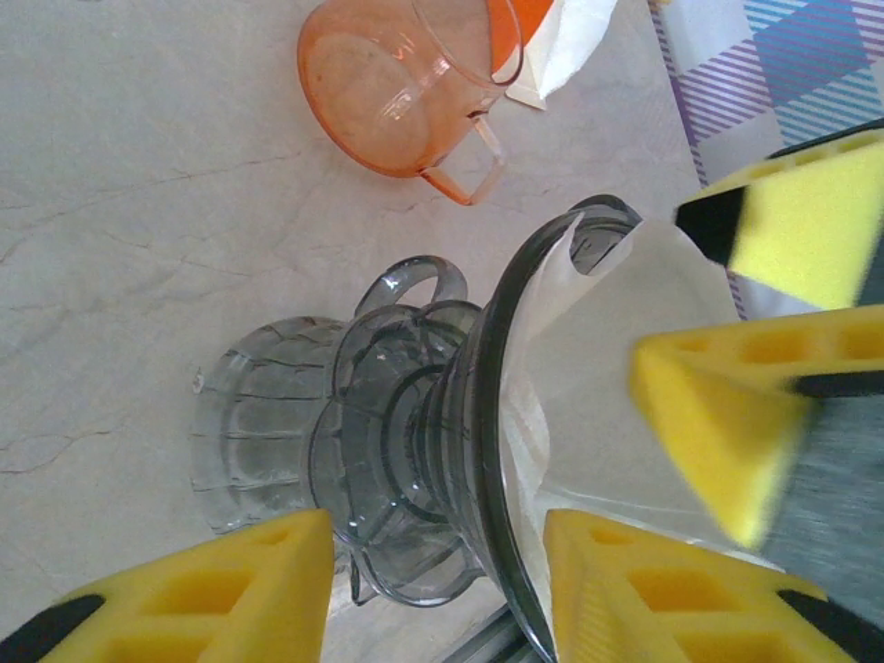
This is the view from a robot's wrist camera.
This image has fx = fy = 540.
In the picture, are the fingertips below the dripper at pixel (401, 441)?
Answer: Yes.
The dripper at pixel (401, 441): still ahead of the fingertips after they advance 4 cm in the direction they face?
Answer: yes
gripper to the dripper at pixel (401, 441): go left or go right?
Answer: Left, that's it.
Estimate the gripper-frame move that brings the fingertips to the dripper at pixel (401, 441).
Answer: Move the gripper 1.0 cm to the left, 2.7 cm down and 6.3 cm forward.
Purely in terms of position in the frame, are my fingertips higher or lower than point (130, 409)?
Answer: The fingertips are lower in the frame.
